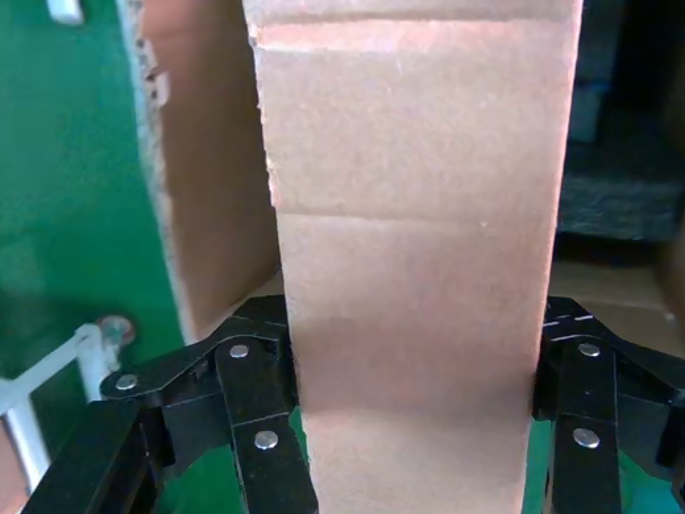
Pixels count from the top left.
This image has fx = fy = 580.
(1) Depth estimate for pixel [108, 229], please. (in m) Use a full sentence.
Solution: Pixel [108, 229] is at a depth of 1.39 metres.
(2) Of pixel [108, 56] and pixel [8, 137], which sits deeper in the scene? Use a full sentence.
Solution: Given pixel [108, 56] and pixel [8, 137], the farther one from the lens is pixel [8, 137].
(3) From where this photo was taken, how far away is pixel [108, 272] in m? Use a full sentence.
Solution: Pixel [108, 272] sits 1.46 metres from the camera.
